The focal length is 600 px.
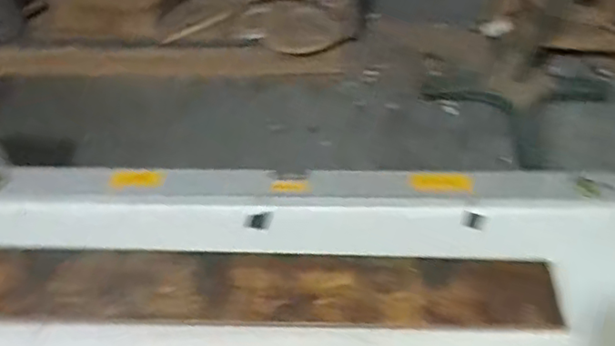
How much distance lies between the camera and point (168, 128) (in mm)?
2111

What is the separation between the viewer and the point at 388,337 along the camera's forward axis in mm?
758

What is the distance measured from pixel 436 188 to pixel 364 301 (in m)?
0.22

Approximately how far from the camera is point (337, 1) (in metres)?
2.13

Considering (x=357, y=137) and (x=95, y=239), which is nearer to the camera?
(x=95, y=239)

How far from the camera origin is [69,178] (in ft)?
2.91

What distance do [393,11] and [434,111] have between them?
16.75 inches

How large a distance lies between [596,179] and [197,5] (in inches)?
68.86

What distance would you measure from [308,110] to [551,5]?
36.45 inches

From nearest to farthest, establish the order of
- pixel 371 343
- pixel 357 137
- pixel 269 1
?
pixel 371 343 → pixel 357 137 → pixel 269 1

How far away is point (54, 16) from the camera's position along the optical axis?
2.30 metres

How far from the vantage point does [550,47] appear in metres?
2.11

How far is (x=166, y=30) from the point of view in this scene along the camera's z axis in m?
2.33

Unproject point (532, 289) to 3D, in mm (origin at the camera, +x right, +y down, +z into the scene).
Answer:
(307, 158, 816)

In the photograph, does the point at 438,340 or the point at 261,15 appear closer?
the point at 438,340

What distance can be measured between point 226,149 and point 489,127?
907 mm

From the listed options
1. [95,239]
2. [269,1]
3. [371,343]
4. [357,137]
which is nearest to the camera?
[371,343]

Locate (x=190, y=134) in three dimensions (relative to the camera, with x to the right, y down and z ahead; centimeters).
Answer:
(-41.3, -13.7, 212.5)

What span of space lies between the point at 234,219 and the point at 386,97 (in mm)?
1257

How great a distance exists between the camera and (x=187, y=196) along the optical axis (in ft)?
2.87

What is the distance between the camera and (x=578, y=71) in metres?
2.11

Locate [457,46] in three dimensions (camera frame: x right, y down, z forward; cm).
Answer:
(54.9, -46.2, 219.0)

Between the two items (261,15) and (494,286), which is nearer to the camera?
(494,286)
